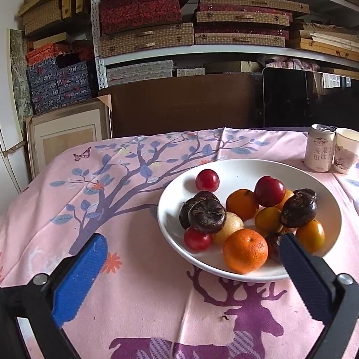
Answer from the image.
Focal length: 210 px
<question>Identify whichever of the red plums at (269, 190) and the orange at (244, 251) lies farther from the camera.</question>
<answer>red plums</answer>
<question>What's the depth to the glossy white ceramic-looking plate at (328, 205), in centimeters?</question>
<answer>24.4</answer>
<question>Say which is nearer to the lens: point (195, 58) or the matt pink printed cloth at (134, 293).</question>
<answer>matt pink printed cloth at (134, 293)</answer>
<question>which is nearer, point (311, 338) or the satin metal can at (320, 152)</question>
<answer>point (311, 338)</answer>
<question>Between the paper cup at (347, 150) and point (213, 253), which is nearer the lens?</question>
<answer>point (213, 253)</answer>
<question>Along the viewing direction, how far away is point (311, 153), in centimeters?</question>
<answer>36.3</answer>
